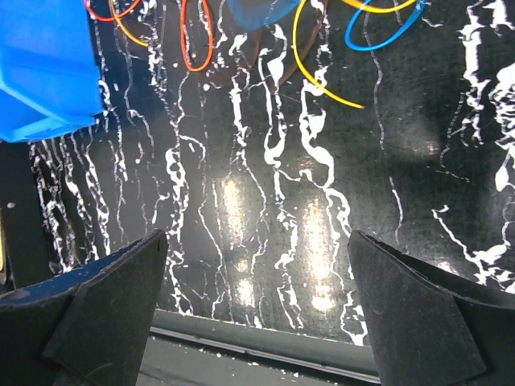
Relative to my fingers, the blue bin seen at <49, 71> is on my left.
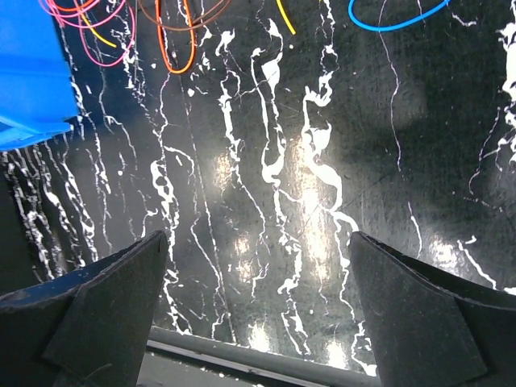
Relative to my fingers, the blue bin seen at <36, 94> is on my left.
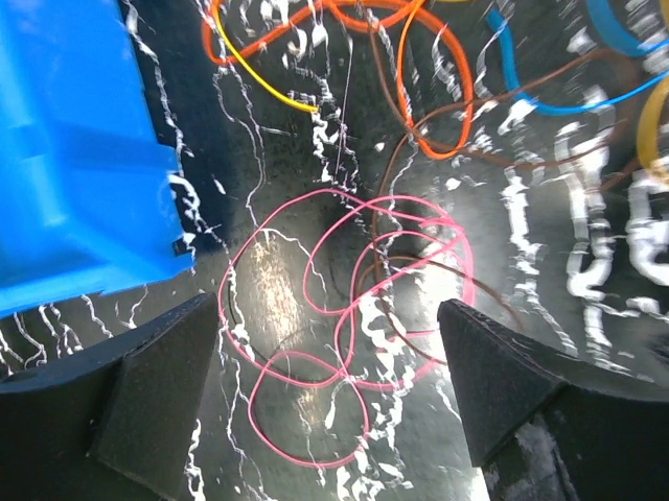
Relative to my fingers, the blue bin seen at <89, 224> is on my left.
